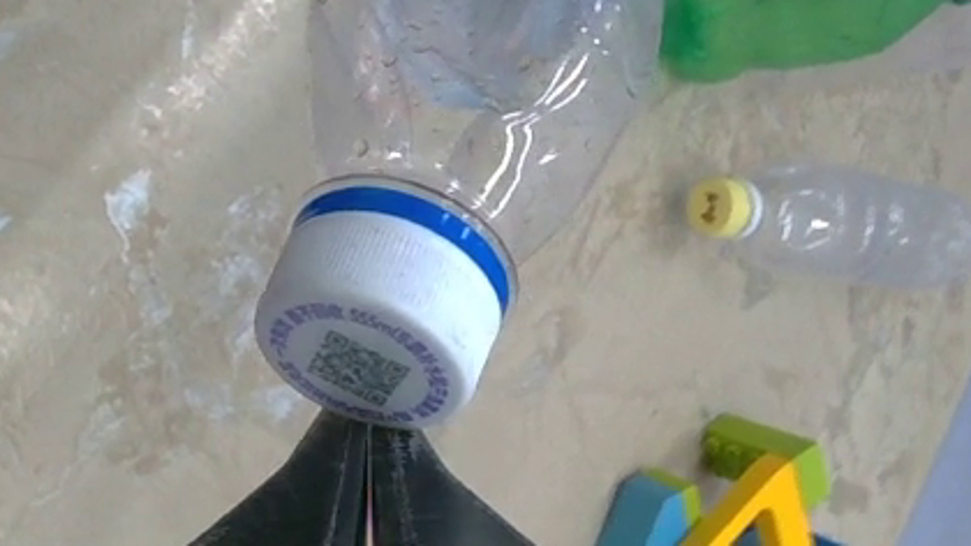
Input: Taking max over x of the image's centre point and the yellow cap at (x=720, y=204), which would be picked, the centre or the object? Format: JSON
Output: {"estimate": "the object"}
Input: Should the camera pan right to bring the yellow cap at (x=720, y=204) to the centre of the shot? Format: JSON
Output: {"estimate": "yes"}
